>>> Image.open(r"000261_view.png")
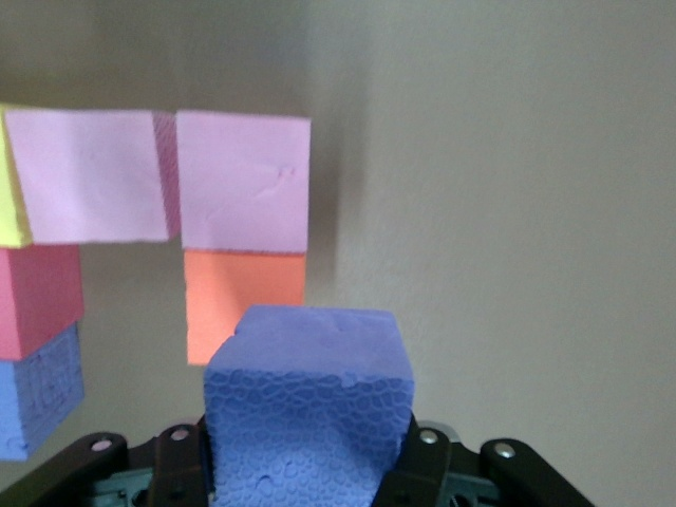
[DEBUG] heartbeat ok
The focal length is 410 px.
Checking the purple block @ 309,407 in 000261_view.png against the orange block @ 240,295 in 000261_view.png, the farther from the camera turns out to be the orange block.
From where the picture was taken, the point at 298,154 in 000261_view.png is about 7.4 in away.
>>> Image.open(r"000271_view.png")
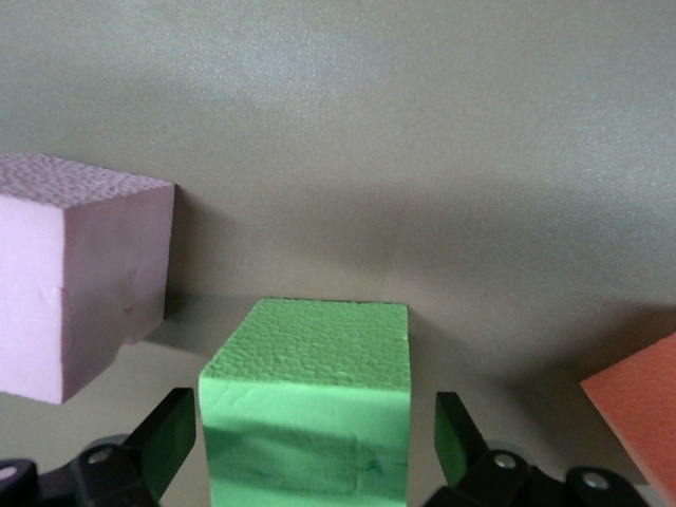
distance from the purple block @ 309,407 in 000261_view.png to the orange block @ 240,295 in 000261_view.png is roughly 4.1 in
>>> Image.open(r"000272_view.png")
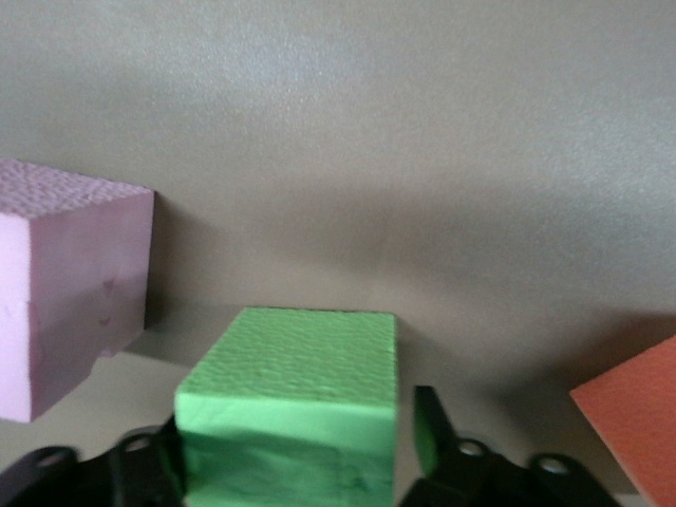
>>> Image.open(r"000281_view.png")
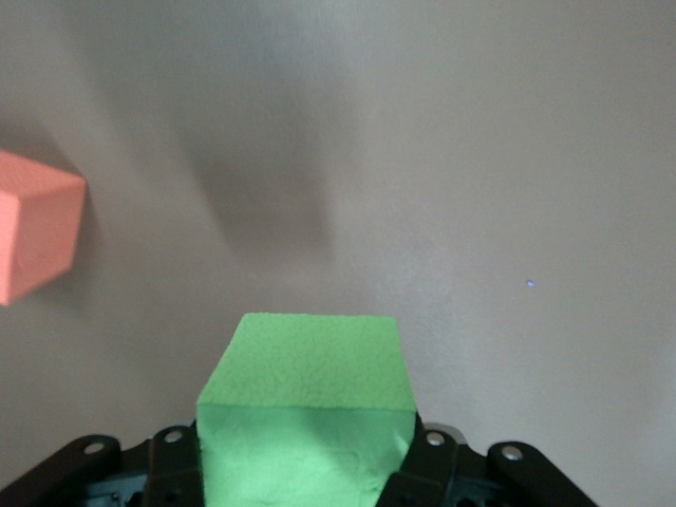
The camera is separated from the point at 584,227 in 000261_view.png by 10.5 in.
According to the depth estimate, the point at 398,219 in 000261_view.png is 10.2 in from the camera.
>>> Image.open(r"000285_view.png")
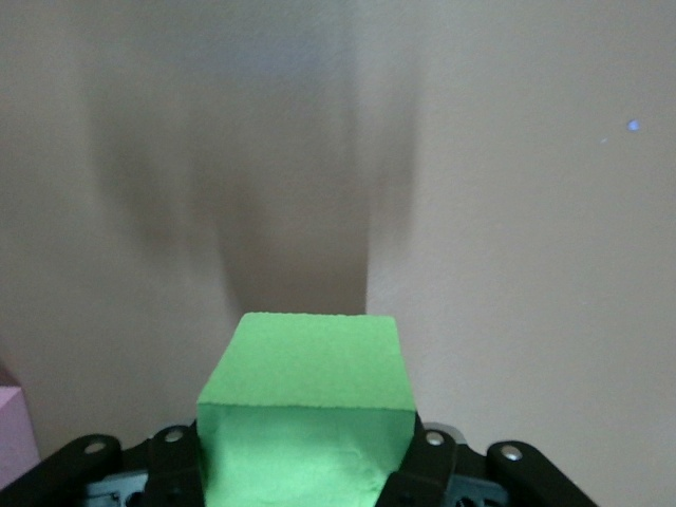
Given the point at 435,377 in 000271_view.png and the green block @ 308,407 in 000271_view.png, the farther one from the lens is the point at 435,377 in 000271_view.png.
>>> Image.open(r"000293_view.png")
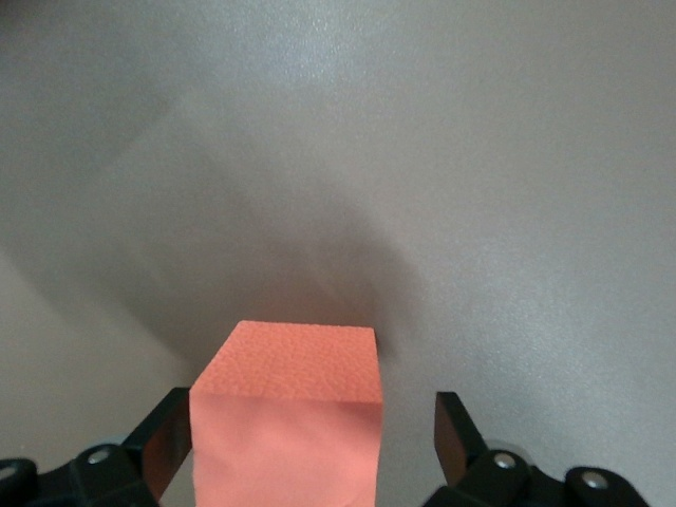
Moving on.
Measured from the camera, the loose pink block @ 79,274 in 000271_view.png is 4.6 in away.
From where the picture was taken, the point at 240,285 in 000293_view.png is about 7.1 in away.
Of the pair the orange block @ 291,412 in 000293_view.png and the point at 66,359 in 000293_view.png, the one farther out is the point at 66,359 in 000293_view.png.
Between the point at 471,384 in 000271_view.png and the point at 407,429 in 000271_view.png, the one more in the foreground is the point at 407,429 in 000271_view.png.
